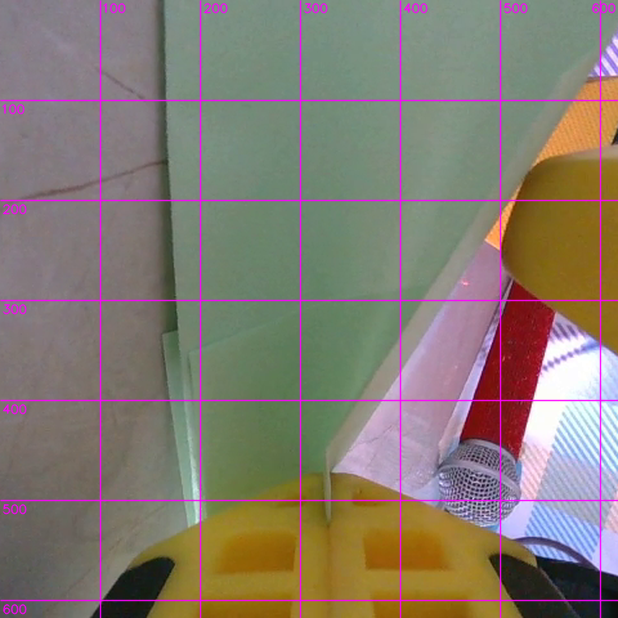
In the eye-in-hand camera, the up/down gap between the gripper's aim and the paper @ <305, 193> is 6 cm up.
